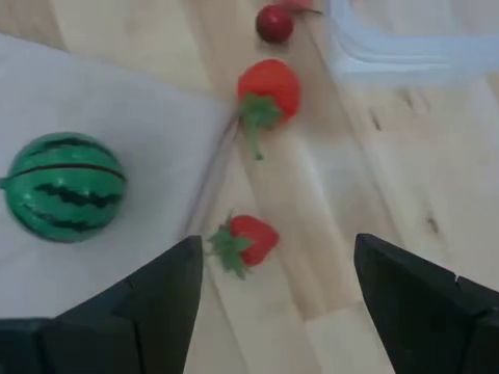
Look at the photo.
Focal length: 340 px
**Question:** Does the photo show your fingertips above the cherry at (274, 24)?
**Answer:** Nope.

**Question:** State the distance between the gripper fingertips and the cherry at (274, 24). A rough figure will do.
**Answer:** Approx. 17 cm.

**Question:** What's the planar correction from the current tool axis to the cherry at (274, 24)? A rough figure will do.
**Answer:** 1 cm right and 8 cm up.

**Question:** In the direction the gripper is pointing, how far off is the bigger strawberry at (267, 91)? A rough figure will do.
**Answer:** Approx. 11 cm.

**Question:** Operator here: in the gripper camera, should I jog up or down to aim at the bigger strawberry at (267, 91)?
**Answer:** Up.

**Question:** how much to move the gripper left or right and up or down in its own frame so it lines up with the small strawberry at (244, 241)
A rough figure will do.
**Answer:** 1 cm left and 4 cm down.

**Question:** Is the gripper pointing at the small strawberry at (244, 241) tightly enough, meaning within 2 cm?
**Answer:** Nope.

